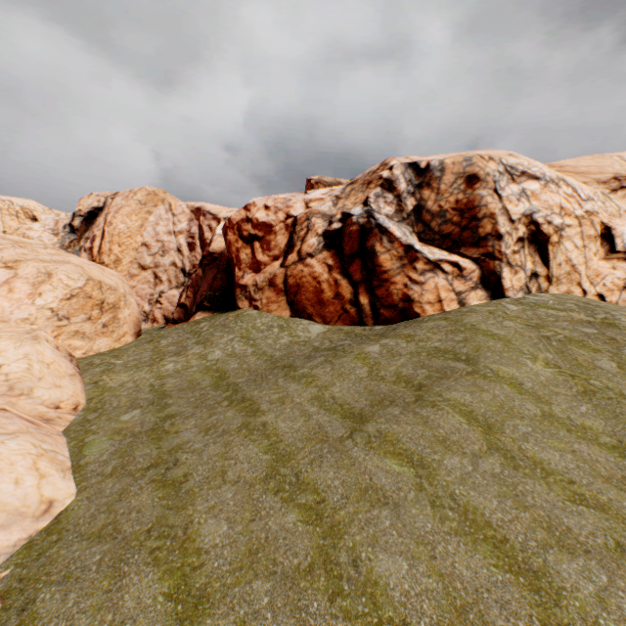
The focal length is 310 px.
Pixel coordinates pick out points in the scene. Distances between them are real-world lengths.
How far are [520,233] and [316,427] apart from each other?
20.6m

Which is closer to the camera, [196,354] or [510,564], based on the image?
[510,564]

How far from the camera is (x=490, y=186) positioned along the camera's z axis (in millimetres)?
22812

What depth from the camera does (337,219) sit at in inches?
1011

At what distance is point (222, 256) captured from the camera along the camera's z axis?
1486 inches

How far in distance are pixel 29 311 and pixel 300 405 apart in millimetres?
22685

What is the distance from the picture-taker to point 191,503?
8.57 metres

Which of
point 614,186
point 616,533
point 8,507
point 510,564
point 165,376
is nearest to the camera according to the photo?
point 510,564

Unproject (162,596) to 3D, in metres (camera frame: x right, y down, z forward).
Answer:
(-3.01, 5.68, 6.28)

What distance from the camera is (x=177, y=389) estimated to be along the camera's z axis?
17.3 metres

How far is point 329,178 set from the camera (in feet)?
160

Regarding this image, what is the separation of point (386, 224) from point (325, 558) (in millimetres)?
21169

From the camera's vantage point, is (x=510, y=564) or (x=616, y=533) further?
(x=616, y=533)

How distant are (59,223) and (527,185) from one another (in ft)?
293

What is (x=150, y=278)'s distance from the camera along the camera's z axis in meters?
57.8

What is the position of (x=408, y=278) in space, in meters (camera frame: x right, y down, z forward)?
(6.86, -2.50, 22.53)

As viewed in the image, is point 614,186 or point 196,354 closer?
point 196,354

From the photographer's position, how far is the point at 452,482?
8.51 meters

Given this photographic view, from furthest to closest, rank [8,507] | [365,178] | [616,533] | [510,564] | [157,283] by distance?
[157,283]
[365,178]
[8,507]
[616,533]
[510,564]

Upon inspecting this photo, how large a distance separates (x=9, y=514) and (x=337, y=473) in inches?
354

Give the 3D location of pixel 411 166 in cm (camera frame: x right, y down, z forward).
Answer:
(797, -1186, 2539)

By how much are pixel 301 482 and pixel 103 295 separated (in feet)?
81.4

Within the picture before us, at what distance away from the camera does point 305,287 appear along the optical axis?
84.9 ft
